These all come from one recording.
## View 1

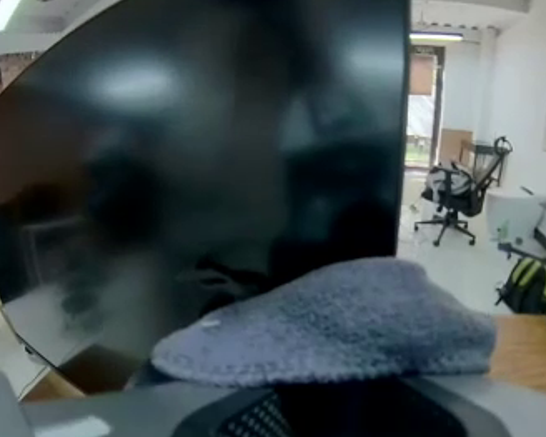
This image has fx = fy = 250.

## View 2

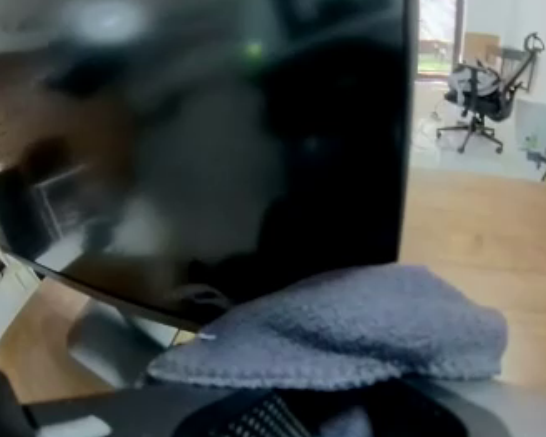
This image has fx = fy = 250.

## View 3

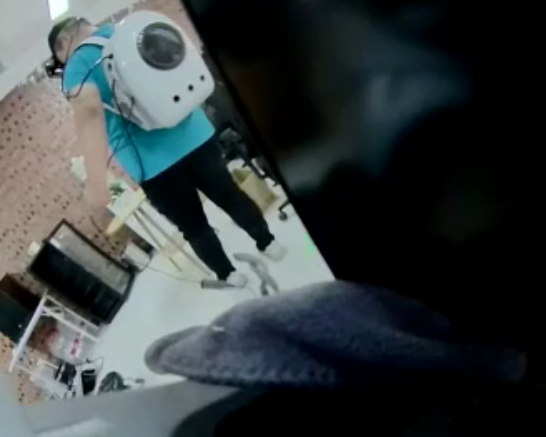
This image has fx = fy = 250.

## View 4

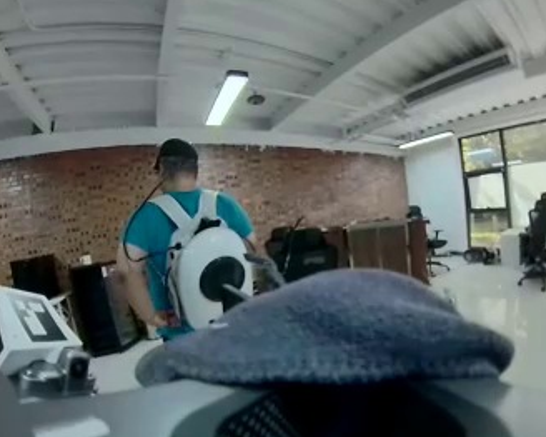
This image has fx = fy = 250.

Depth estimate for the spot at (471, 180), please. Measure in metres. 4.18 m
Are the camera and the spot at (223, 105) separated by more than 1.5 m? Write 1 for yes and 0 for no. 1
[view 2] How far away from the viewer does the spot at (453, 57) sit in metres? 3.29 m
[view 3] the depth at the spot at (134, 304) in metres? 2.51 m
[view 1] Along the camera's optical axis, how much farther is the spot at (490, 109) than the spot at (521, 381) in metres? 2.77 m
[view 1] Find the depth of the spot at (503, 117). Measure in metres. 2.53 m
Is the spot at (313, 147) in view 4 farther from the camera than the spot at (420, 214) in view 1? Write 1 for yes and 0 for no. 1
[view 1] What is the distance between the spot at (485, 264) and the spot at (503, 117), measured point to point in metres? 2.69 m
